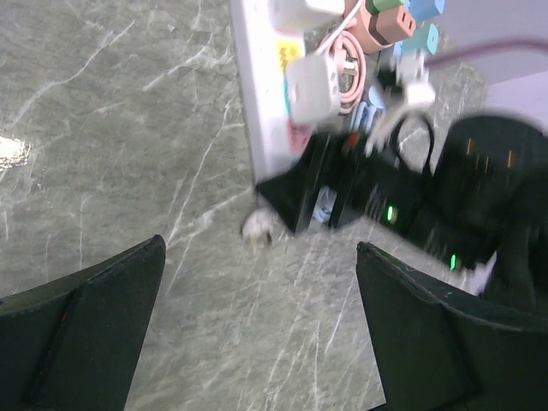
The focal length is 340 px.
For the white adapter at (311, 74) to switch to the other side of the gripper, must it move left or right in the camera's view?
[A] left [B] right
[A] left
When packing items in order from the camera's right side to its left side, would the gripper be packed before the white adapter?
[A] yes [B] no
[B] no
